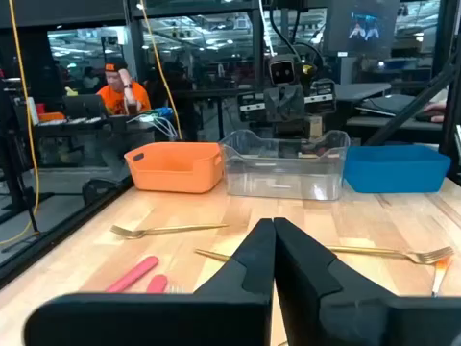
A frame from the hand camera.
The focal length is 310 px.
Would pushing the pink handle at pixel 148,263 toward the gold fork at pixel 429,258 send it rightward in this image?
Yes

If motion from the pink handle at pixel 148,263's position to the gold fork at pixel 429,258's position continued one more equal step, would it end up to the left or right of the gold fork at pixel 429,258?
Right

